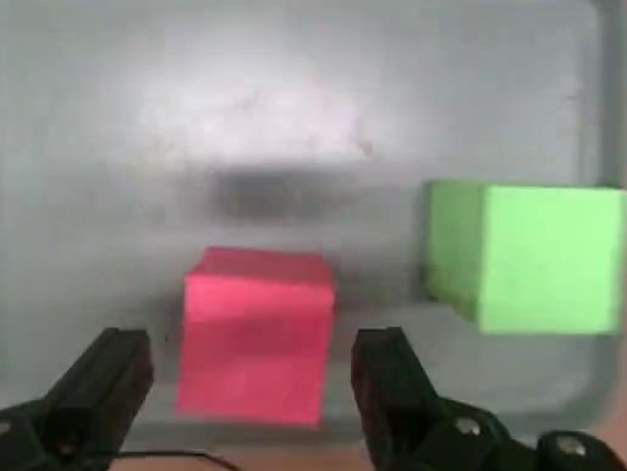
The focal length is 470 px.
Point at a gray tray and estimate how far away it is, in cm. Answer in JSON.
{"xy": [258, 75], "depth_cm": 24.9}
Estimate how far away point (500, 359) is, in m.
0.268
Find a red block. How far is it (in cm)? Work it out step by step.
Pixel: (256, 333)
Edge pixels: (183, 330), (329, 341)
Apparent span = √((329 - 183)² + (341 - 330)²) = 146 px
Actual span ≈ 6.0 cm
Depth = focal length · actual span / apparent span = 470 · 6.0 / 146 = 19.3 cm
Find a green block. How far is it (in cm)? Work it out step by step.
Pixel: (526, 253)
Edge pixels: (524, 333), (530, 186)
Apparent span = √((530 - 524)² + (333 - 186)²) = 147 px
Actual span ≈ 6.3 cm
Depth = focal length · actual span / apparent span = 470 · 6.3 / 147 = 20.1 cm
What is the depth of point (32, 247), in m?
0.250
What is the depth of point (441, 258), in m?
0.233
